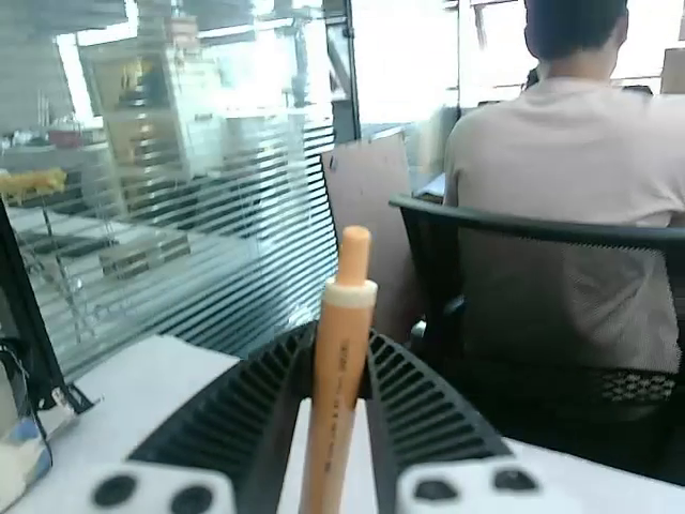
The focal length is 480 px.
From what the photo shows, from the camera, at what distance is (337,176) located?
1.26 m

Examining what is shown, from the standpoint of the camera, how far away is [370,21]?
1.56m

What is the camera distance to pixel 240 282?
3.756 ft

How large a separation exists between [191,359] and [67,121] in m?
0.43

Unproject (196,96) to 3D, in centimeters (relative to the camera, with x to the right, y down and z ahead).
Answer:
(-32.3, -33.0, 99.5)

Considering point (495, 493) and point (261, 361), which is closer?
point (495, 493)

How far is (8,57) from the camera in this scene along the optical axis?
69.7 centimetres

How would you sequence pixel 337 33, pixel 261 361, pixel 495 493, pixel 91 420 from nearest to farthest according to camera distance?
pixel 495 493, pixel 261 361, pixel 91 420, pixel 337 33

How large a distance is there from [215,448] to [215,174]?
103.2cm

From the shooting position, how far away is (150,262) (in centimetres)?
92.9

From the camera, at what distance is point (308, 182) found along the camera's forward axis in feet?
4.44

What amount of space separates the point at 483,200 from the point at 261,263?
587 mm

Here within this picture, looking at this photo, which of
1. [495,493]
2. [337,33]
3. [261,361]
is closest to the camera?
[495,493]

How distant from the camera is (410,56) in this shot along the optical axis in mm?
1828

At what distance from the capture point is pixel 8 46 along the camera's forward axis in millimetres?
695

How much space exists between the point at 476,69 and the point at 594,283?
5.823 feet

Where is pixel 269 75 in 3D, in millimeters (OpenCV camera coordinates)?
(-206, -444, 1182)

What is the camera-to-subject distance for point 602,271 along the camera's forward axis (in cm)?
77.4

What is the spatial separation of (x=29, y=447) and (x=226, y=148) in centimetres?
71.8

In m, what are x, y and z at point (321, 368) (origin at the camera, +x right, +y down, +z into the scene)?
(-0.008, 0.027, 0.117)

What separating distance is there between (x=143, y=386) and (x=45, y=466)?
16.7 cm

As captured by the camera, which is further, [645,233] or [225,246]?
[225,246]

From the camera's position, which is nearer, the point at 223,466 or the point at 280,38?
the point at 223,466
